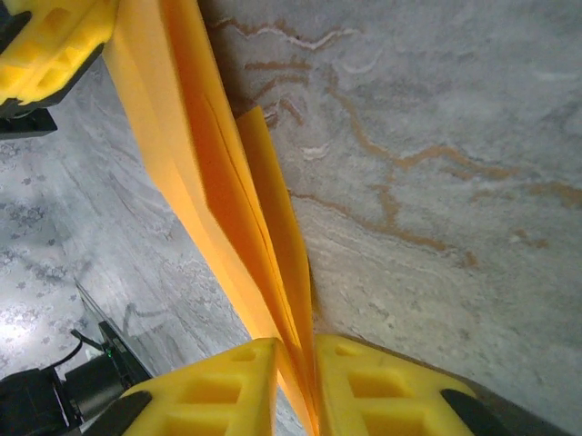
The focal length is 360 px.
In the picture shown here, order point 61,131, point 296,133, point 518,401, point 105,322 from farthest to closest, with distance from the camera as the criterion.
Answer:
point 105,322
point 61,131
point 296,133
point 518,401

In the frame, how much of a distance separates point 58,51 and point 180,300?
0.421 feet

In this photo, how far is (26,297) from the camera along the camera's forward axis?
24.45 inches

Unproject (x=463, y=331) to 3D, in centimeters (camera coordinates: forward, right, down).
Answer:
(6.5, 3.2, 2.1)

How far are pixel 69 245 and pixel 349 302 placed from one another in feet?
1.895

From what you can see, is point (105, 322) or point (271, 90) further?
point (105, 322)

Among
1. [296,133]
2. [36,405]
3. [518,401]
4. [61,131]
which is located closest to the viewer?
[518,401]

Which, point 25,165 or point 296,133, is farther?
point 25,165

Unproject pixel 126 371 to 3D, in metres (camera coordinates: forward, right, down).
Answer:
(0.422, -0.198, 0.184)

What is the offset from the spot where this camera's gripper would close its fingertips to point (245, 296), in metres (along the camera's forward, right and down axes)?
(0.013, -0.015, -0.012)

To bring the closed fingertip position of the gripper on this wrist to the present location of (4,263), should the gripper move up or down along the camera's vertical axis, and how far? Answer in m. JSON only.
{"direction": "down", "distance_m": 0.042}

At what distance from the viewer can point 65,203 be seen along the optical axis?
0.423 meters

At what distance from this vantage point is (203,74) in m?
0.088

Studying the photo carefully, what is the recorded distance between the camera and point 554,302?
0.171ft

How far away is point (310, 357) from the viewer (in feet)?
0.282

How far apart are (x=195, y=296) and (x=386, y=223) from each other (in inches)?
5.06

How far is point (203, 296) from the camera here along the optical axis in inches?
6.50

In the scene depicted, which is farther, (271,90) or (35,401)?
(35,401)

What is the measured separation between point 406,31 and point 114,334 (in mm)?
521

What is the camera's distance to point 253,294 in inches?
3.80

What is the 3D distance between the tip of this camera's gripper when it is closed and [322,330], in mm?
11

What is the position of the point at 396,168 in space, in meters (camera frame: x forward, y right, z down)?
(0.065, 0.019, -0.009)

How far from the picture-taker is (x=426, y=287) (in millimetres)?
68

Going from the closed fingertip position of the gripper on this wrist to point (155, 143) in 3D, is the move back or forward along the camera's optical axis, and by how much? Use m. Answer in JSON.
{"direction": "forward", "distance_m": 0.039}

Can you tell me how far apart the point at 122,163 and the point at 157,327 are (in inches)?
5.16

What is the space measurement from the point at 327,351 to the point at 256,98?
63 mm

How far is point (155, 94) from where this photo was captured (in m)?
0.111
